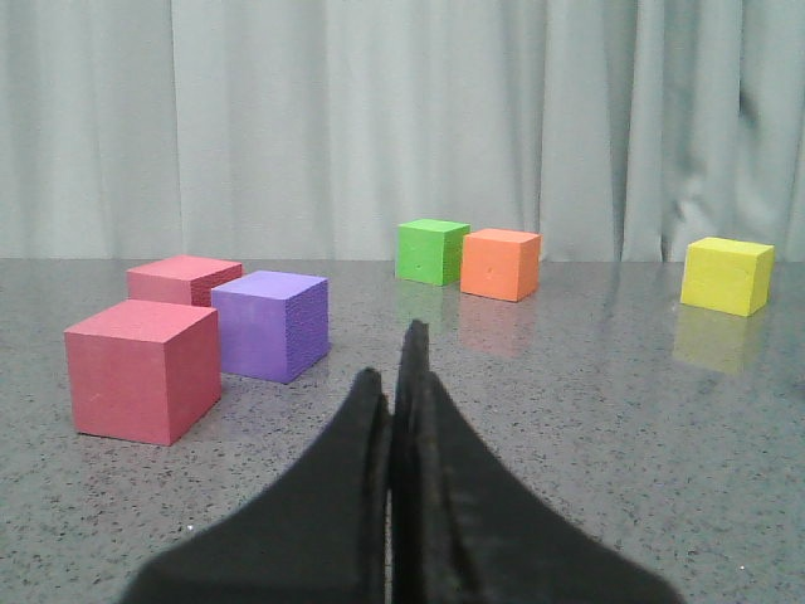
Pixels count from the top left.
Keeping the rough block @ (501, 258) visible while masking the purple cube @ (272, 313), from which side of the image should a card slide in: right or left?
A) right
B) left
B)
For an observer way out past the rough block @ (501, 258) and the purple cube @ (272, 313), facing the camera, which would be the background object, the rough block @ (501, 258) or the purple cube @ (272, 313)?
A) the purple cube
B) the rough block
A)
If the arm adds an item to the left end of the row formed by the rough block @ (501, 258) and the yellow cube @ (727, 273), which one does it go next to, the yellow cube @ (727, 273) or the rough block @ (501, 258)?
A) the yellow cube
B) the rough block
B)
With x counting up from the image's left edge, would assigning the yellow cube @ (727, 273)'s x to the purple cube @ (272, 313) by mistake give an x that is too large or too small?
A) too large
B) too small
A)
